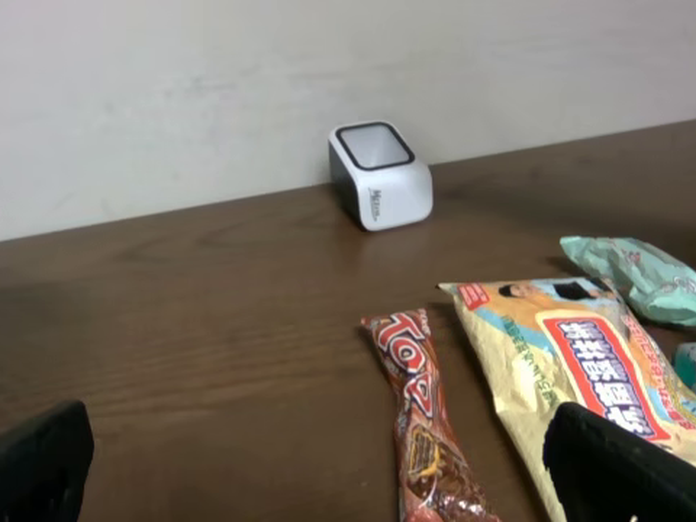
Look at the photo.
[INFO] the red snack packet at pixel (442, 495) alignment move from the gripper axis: Right 6.4 centimeters, then down 13.6 centimeters.
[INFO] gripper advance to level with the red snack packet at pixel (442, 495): 8.9 centimeters.
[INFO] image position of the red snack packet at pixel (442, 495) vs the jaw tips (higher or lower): Lower.
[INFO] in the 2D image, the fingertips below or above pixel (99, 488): Above.
